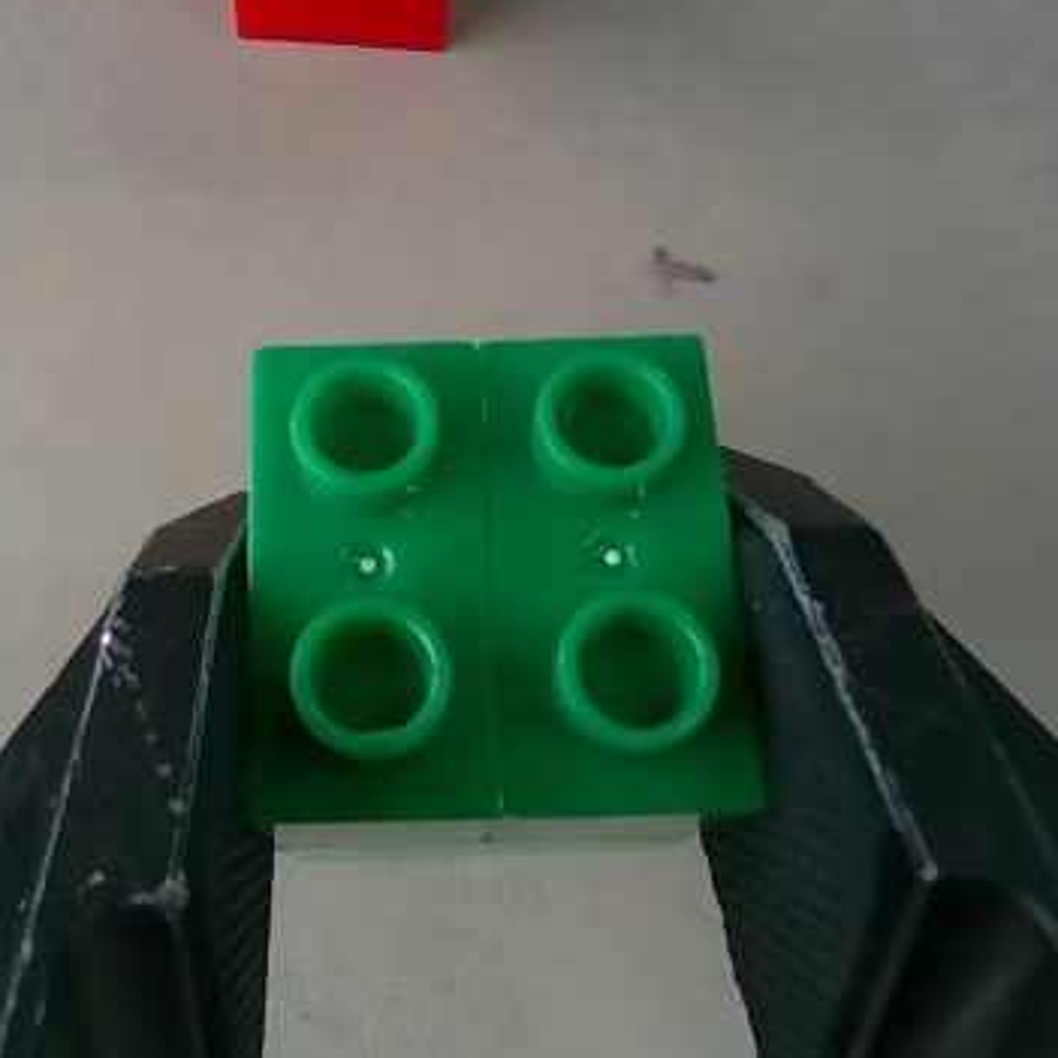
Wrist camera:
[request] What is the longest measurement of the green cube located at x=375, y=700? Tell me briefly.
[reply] Probably 32 millimetres.
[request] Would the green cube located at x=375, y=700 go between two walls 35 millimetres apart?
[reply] Yes
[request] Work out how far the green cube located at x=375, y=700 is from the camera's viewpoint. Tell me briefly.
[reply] About 78 millimetres from the camera.
